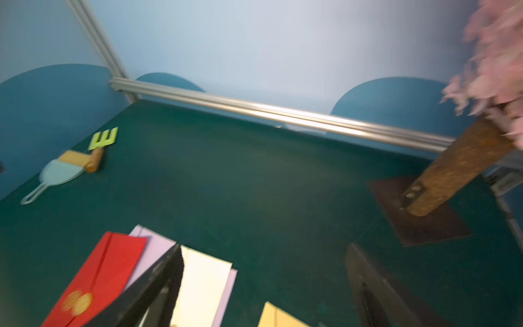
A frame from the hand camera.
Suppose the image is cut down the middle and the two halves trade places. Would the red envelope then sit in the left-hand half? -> No
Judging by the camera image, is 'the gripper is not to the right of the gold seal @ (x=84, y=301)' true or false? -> False
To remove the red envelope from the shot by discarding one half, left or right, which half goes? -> Left
